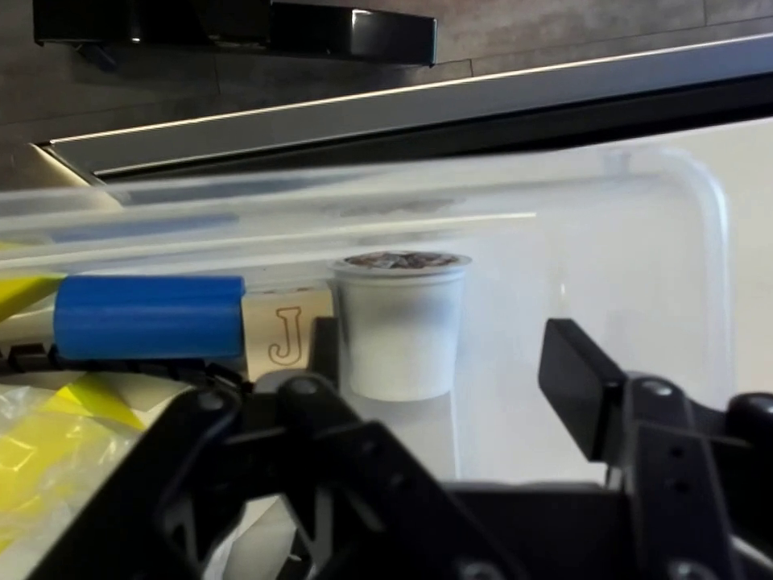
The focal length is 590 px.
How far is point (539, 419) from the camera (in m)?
0.25
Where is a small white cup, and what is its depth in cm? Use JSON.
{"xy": [399, 300], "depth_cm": 20.5}
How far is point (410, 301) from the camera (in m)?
0.20
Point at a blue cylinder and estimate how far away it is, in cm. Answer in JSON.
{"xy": [127, 316], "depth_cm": 20.1}
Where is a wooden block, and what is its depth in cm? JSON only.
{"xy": [281, 311], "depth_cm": 20.4}
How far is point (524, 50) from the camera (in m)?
1.11
